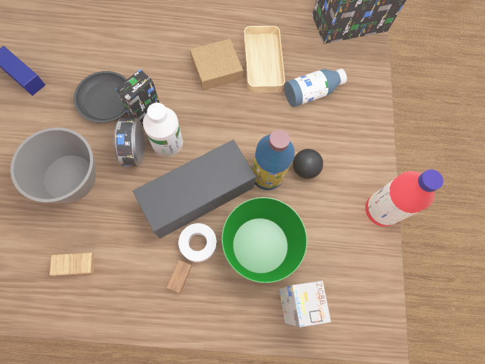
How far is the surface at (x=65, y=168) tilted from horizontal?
0°.

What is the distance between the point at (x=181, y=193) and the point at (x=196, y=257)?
111 millimetres.

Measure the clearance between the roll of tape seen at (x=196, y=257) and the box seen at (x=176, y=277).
6 millimetres.

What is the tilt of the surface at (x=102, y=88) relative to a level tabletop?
0°.

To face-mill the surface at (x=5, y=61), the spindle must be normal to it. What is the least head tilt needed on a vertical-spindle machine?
0°.

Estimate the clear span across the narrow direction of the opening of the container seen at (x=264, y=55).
70 millimetres.

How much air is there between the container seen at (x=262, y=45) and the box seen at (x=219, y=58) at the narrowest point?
8 millimetres.

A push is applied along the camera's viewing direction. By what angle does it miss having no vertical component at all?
72°.

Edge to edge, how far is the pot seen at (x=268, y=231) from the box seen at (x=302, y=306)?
12 millimetres.

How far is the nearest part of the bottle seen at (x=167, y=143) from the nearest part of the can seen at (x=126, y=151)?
13 millimetres.

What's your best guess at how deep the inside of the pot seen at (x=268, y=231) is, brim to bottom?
69 millimetres.

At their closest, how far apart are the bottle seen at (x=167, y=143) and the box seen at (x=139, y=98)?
28 millimetres.

